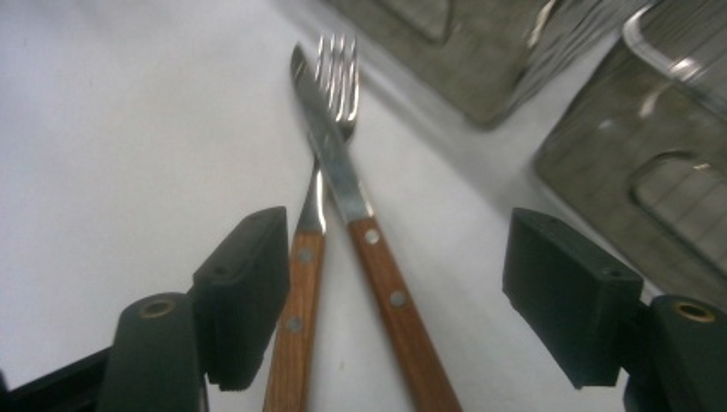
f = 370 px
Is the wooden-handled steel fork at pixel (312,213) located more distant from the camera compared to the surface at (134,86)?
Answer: No
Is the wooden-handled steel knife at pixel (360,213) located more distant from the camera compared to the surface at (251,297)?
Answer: Yes
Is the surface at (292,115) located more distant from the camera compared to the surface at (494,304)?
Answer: Yes
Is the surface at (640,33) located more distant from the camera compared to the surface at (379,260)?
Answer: No
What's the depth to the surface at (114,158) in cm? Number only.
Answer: 19.0
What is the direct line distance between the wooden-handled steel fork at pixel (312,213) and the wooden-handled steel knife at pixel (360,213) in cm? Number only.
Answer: 2.1
